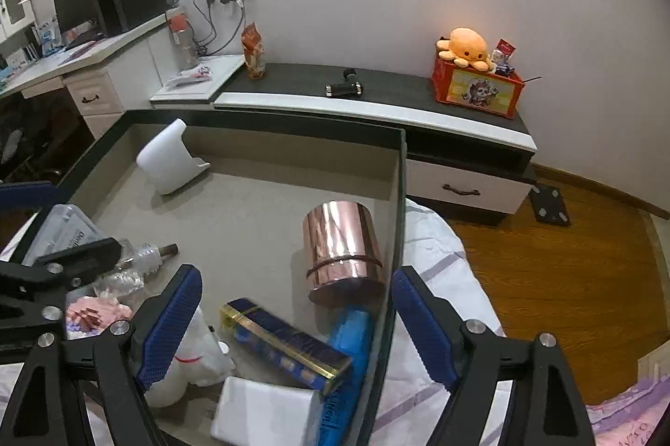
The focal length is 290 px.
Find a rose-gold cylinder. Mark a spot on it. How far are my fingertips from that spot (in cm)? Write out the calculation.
Where the fingertips would meet: pixel (296, 273), depth ≈ 12.9 cm
Rose-gold cylinder: pixel (341, 243), depth ≈ 15.4 cm
Forward = object depth − fingertip depth = 15.4 − 12.9 = 2.5 cm
Right of the fingertips ≈ 2.5 cm
Down from the fingertips ≈ -1.0 cm
Total distance = √(forward² + right² + down²) = √(2.5² + 2.5² + (-1.0)²) = 3.7 cm
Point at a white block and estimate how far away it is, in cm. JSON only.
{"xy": [268, 419], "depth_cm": 10.3}
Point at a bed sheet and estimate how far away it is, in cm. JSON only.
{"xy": [462, 287], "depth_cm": 16.8}
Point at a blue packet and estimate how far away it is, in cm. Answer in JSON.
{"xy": [349, 346], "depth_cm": 13.9}
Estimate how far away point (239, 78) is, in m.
1.095
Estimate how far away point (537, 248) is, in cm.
87.0
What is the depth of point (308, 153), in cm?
23.9
